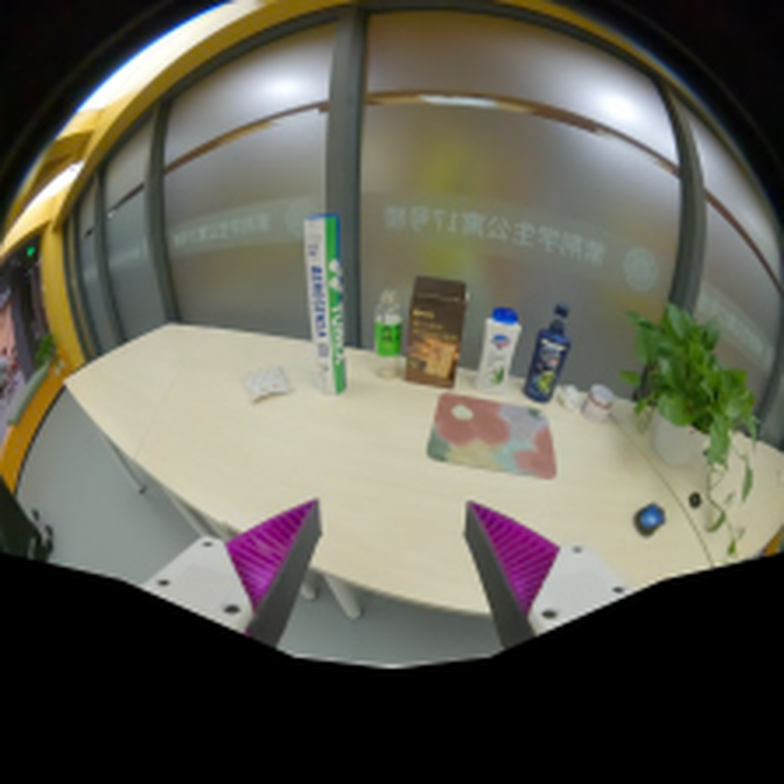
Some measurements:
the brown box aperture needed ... 11 cm
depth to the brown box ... 64 cm
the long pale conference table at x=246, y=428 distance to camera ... 59 cm
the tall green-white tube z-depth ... 56 cm
